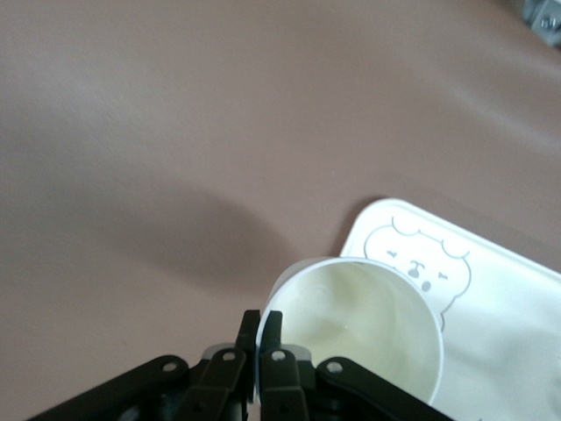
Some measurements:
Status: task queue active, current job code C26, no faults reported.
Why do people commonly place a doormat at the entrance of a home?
A doormat allows people to wipe dirt and moisture from their shoes before entering.
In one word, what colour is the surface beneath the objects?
Brown
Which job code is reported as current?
Job code C26
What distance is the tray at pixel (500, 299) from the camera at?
roughly 0.302 meters
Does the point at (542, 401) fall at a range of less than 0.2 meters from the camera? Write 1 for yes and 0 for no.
0
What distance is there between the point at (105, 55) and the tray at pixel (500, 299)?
roughly 0.398 meters
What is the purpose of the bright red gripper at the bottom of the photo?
The gripper is black rather than red, and it appears to be positioned at the rim of a cup.
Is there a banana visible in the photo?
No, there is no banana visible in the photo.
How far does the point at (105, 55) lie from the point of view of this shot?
roughly 0.276 meters
